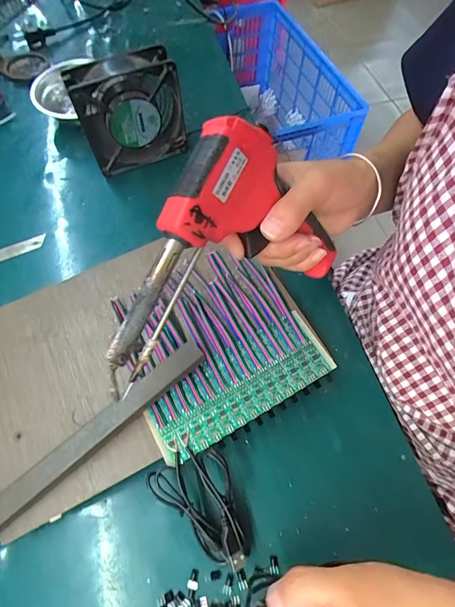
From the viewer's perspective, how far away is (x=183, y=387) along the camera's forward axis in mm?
317

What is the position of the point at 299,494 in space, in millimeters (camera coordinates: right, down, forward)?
(61, 163, 309)

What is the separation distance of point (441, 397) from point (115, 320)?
0.30 m

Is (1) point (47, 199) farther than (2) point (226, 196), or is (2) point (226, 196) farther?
(1) point (47, 199)

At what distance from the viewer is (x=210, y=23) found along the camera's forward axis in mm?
670

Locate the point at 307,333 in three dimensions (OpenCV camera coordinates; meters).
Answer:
(0.075, 0.028, 0.339)

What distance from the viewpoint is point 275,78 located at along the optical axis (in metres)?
1.36

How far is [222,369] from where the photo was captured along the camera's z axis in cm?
32.4

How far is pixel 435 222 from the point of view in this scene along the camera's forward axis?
0.795 feet

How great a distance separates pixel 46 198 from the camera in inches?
18.39

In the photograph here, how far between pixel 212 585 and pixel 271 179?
0.31 metres

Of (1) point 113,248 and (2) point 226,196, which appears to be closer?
(2) point 226,196

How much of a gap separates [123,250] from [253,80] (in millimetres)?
1302

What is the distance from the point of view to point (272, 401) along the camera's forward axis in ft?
1.02

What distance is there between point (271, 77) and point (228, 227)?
1.40 m

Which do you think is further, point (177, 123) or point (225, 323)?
point (177, 123)

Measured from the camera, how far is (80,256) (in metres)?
0.42

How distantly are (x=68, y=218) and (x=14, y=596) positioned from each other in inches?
14.60

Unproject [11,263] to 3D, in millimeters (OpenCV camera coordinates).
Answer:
(-248, -46, 417)

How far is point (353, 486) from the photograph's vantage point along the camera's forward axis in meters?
0.31

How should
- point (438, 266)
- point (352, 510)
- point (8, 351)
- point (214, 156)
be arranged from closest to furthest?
point (214, 156)
point (438, 266)
point (352, 510)
point (8, 351)

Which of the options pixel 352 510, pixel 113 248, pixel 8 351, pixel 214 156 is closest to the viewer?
pixel 214 156

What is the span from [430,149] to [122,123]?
0.33m
